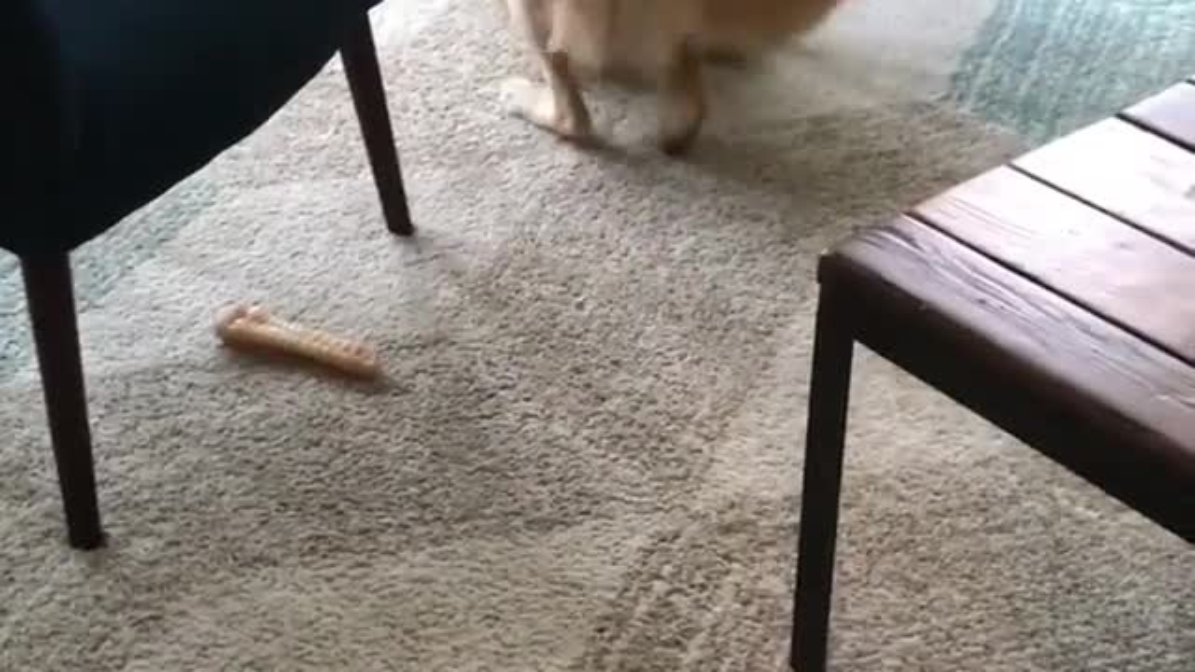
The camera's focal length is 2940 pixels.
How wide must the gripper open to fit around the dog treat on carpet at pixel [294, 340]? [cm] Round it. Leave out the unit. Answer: 3
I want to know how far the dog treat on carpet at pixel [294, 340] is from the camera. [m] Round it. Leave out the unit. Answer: 2.99
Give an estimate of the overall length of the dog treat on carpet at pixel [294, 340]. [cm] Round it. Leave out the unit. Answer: 17
